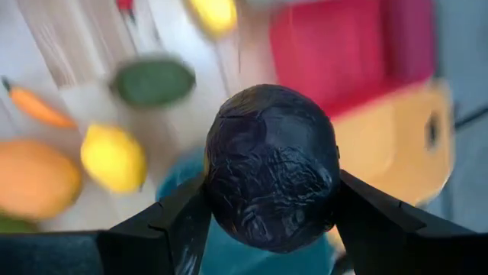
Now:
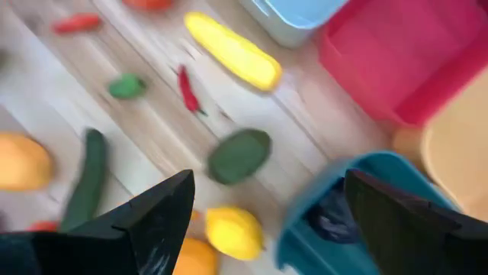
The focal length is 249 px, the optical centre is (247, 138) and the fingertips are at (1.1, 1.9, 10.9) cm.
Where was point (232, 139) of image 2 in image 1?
[154, 63]
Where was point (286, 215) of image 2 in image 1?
[174, 165]
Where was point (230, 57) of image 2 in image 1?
out of view
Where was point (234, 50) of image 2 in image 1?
out of view
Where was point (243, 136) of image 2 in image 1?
[167, 65]
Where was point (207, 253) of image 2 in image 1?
[71, 173]
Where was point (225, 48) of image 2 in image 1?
out of view
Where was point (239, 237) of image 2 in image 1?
[121, 164]
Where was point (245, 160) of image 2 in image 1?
[160, 88]
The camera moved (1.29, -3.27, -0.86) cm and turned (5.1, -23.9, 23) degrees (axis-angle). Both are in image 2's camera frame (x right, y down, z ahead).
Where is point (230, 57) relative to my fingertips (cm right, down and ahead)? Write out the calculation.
Same point in image 1: out of view, so can't triangulate
Estimated depth ≈ 25.3 cm
Right of the camera = (x - centre x) · depth / focal length = (230 - 247) · 25.3 / 249 = -1.7 cm
Down from the camera = (y - centre y) · depth / focal length = (57 - 138) · 25.3 / 249 = -8.2 cm
Offset = (right, down, depth) - fingertips = (-1.7, -8.2, 25.3) - (1.1, 1.9, 10.9) = (-2.8, -10.1, 14.4) cm
Would the fingertips close on that exact spot? no
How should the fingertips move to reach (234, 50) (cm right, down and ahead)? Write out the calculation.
Same point in image 1: out of view, so can't triangulate
Estimated depth ≈ 25.1 cm
Right of the camera = (x - centre x) · depth / focal length = (234 - 247) · 25.1 / 249 = -1.3 cm
Down from the camera = (y - centre y) · depth / focal length = (50 - 138) · 25.1 / 249 = -8.9 cm
Offset = (right, down, depth) - fingertips = (-1.3, -8.9, 25.1) - (1.1, 1.9, 10.9) = (-2.4, -10.8, 14.2) cm
Would the fingertips close on that exact spot? no
